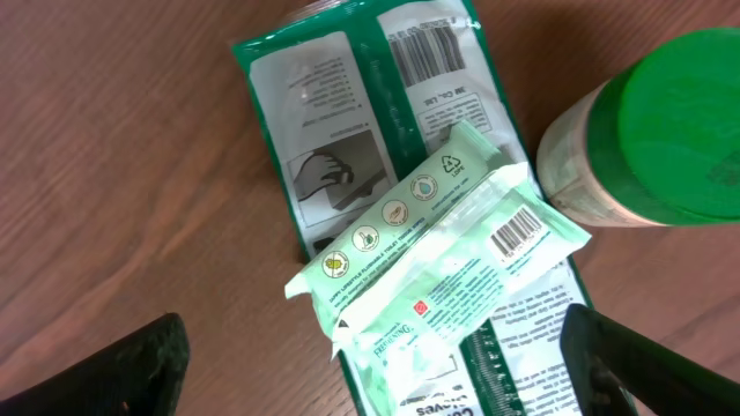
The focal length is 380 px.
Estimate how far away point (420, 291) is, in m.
0.18
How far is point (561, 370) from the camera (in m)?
0.19
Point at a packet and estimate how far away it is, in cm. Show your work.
Pixel: (368, 247)
Edge pixels: (314, 305), (480, 135)
Size in the image = sqrt((480 - 314)^2 + (305 - 135)^2) = 238 px
Real size ≈ 12.1 cm
Depth = focal length * real size / size in the image = 380 * 12.1 / 238 = 19.3 cm
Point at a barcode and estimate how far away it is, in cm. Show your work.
Pixel: (428, 57)
Edge pixels: (397, 63), (458, 43)
Size in the image = sqrt((458 - 397)^2 + (63 - 43)^2) = 64 px
Real size ≈ 3.6 cm
Depth = focal length * real size / size in the image = 380 * 3.6 / 64 = 21.4 cm
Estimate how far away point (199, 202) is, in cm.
22.8
